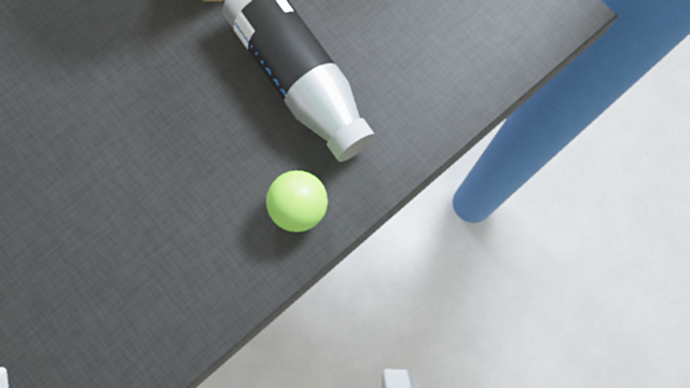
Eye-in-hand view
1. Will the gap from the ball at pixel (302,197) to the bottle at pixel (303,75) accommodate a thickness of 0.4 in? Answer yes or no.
yes
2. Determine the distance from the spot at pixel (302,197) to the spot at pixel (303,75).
about 3.2 in
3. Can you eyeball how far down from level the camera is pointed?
about 76°
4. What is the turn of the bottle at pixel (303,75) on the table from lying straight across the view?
about 56°
